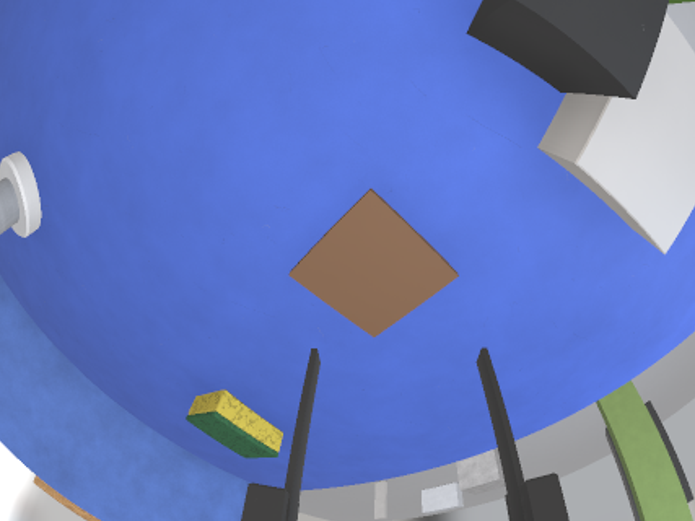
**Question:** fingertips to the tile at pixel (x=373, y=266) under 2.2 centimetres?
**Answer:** nope

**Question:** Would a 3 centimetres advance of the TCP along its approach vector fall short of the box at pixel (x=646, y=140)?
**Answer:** nope

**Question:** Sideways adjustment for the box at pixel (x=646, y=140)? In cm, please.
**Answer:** About 11.3 centimetres to the right, I think.

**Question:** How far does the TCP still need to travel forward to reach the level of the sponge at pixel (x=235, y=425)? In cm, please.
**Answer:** 2.3 centimetres.

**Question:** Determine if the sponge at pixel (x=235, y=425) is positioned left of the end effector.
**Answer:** yep

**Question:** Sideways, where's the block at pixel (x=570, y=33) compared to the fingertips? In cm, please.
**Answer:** Roughly 4.9 centimetres to the right.

